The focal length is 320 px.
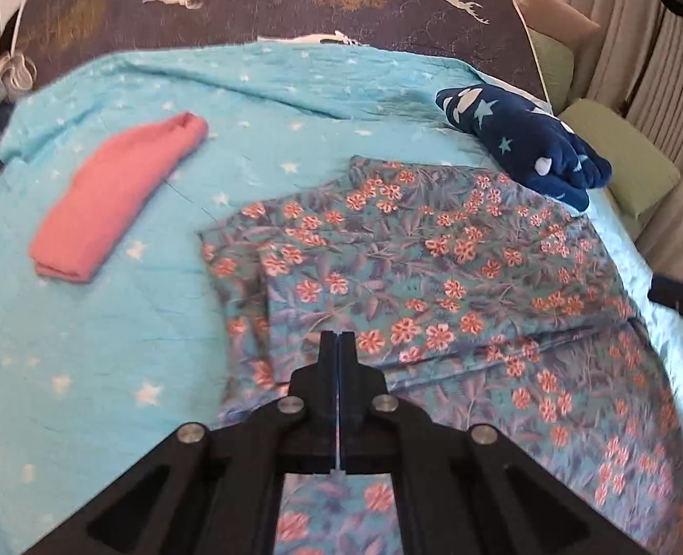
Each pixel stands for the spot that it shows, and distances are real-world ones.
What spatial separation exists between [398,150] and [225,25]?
707mm

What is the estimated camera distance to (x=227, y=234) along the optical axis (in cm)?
25.2

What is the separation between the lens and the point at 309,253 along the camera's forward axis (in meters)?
0.248

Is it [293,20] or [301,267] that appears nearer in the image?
[301,267]

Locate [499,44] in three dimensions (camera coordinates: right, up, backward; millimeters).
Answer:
(553, 795, -780)

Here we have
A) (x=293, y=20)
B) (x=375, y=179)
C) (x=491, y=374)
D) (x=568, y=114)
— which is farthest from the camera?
(x=568, y=114)

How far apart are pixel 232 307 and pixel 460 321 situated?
0.537 ft

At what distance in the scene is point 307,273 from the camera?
23.5 cm

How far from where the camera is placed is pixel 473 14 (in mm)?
755

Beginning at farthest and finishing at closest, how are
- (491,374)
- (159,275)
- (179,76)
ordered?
(179,76)
(159,275)
(491,374)

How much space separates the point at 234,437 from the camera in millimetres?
67

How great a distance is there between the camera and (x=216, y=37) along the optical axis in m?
0.634

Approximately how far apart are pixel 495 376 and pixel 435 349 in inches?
2.00

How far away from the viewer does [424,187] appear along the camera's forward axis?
0.318 m

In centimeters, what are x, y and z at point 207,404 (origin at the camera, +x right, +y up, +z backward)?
(-8.2, -7.9, -17.3)

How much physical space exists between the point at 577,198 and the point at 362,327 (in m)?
0.434

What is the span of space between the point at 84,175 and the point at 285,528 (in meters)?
0.463

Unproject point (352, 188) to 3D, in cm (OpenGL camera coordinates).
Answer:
(1.1, 9.0, -31.3)

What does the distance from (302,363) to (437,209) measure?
21.3 centimetres

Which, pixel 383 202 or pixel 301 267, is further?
pixel 383 202

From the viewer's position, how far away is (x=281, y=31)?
26.04 inches

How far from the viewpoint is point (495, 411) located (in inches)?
7.21
